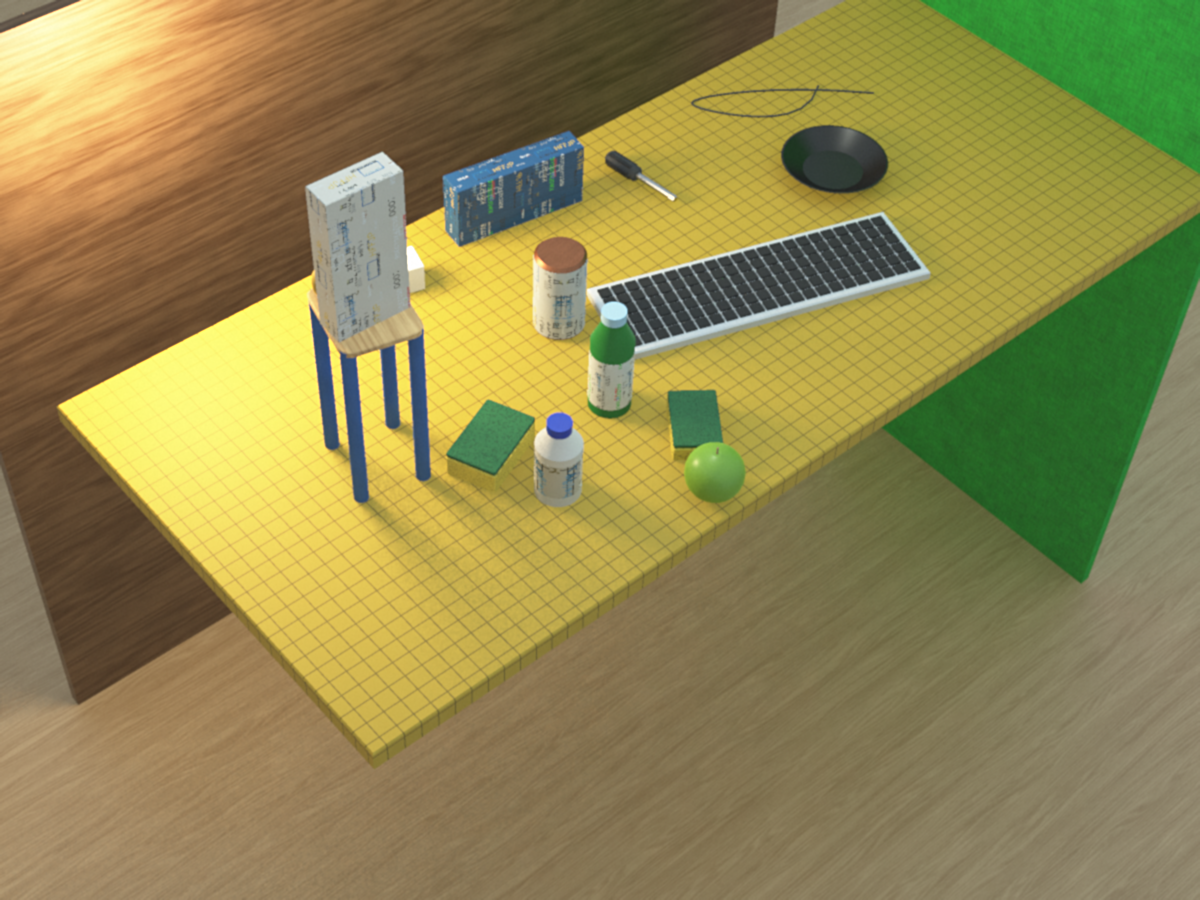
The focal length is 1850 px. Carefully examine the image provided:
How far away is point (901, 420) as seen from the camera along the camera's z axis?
3.42m

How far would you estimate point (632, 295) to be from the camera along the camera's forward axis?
2376 millimetres

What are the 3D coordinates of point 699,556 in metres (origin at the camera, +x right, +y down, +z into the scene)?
(0.175, 0.187, 3.258)

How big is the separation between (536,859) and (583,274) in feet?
3.36

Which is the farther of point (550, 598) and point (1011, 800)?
point (1011, 800)

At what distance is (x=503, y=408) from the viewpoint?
7.244ft

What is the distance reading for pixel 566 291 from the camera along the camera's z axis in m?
2.27

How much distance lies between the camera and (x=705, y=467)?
6.970ft

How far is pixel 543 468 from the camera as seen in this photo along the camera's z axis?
2114 millimetres

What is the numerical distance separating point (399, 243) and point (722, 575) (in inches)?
56.14

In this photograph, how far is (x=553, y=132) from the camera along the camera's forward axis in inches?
116.32

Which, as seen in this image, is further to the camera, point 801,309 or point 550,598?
point 801,309

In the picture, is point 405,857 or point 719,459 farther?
point 405,857

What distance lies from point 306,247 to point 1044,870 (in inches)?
57.96

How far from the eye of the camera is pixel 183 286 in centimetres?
259.9

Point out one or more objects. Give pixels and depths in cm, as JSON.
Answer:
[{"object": "bottle", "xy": [611, 364], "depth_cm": 218.3}, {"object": "can", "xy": [559, 288], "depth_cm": 227.0}]

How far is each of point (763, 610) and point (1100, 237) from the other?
0.96m

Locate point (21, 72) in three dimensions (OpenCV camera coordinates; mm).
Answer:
(-687, -449, 2203)
